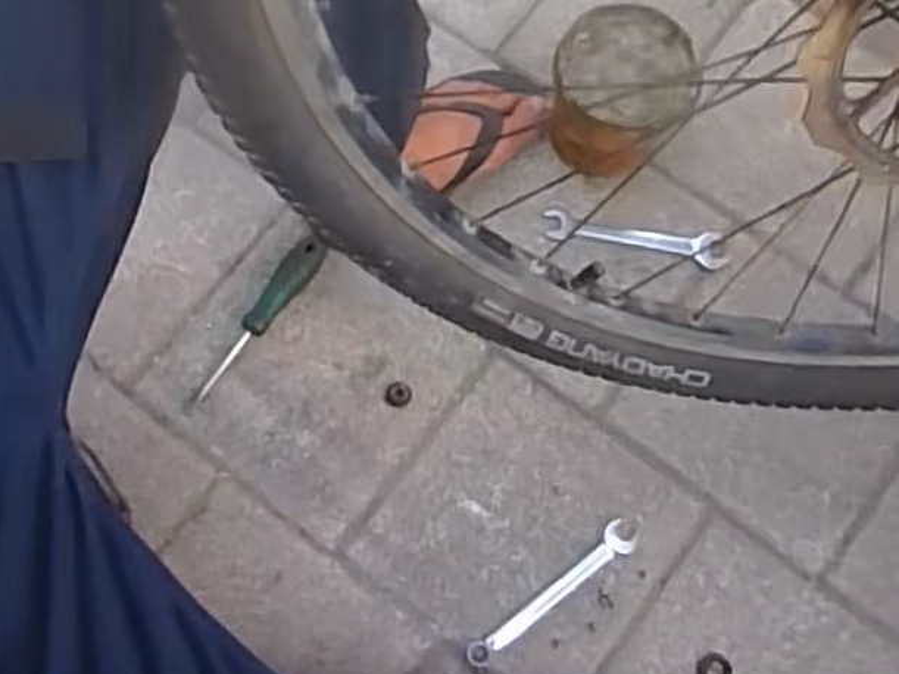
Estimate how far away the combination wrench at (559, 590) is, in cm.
84.9
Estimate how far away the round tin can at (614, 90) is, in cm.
90.5
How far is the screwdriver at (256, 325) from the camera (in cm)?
89.6
